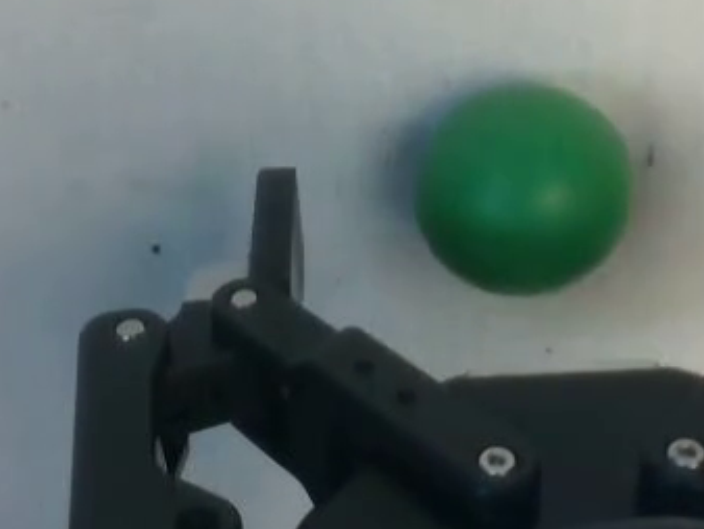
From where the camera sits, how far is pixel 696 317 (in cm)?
30.2

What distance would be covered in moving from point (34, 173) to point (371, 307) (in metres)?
0.08

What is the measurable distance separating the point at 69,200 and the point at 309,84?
62 mm

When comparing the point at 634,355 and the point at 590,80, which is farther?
the point at 634,355

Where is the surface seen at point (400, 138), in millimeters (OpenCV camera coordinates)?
(11, -27, 277)

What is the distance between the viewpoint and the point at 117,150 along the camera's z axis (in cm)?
28.0

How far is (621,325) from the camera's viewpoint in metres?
0.30

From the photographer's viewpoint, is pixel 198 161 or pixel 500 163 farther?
pixel 198 161

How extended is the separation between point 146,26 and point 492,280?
3.45 inches

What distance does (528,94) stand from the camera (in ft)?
0.82

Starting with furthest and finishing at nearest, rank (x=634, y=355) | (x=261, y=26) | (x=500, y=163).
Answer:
1. (x=634, y=355)
2. (x=261, y=26)
3. (x=500, y=163)

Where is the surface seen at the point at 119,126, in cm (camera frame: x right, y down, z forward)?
(-5.0, -3.0, 27.7)

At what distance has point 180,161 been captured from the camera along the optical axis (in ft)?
0.92

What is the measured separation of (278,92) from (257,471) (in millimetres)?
110

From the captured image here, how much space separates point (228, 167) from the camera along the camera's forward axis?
28.2cm

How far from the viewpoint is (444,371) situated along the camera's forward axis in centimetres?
31.3

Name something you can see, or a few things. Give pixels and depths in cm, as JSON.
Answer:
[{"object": "ball", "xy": [521, 184], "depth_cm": 24.0}]

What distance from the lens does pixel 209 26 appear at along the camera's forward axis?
264mm
